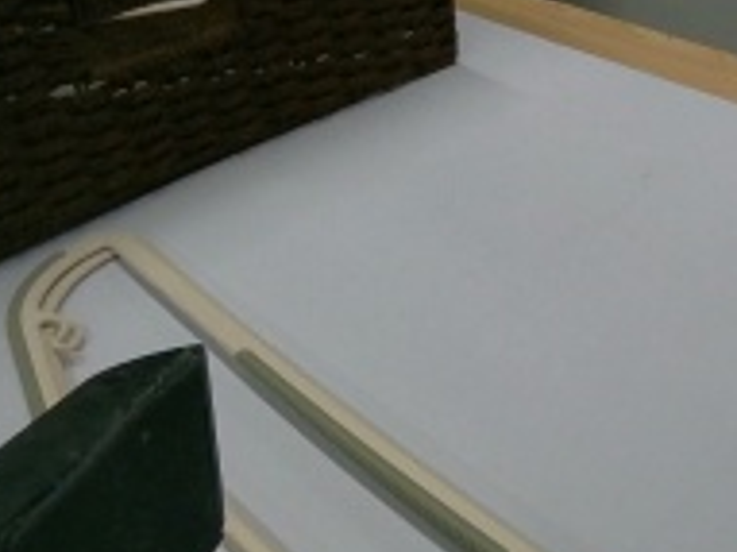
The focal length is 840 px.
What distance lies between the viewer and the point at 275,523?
0.293m

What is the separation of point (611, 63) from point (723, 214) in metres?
0.178

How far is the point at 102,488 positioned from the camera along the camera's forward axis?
0.246ft

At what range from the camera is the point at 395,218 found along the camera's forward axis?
1.408 feet

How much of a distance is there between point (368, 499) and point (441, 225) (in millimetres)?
165

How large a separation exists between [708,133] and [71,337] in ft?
1.111

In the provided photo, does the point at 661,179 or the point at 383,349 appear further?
the point at 661,179

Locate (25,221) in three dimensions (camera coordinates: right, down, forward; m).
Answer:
(-0.163, -0.025, 0.443)

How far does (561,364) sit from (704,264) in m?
0.091

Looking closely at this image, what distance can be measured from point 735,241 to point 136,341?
273 millimetres

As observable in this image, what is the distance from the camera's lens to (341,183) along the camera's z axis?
46.1 cm

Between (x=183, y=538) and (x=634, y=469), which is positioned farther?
(x=634, y=469)

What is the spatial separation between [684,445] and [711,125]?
23.7cm

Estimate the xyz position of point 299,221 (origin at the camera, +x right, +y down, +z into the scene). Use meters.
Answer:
(-0.033, -0.027, 0.438)

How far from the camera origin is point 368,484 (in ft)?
0.978

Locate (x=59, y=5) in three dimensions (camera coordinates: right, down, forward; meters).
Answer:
(-0.135, -0.120, 0.412)

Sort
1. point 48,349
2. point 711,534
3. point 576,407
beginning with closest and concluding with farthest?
point 711,534 < point 576,407 < point 48,349

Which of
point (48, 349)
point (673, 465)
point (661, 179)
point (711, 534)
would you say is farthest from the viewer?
point (661, 179)

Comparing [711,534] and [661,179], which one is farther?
[661,179]

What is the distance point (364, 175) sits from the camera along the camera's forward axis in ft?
1.525

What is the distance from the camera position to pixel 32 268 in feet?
1.459

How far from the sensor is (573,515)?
0.270 metres

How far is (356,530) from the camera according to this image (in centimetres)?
28.3
